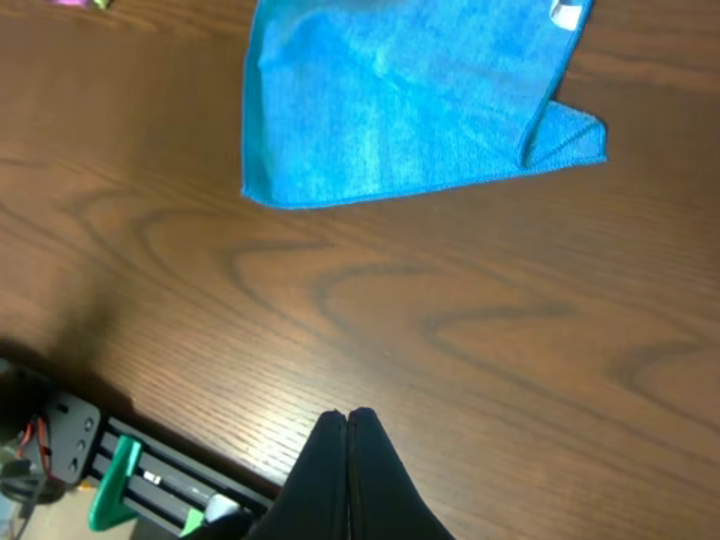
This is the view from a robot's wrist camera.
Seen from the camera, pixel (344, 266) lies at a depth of 412 millimetres.
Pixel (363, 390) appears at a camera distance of 386 millimetres.
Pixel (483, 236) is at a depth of 384 millimetres.
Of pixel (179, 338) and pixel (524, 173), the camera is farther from pixel (179, 338).
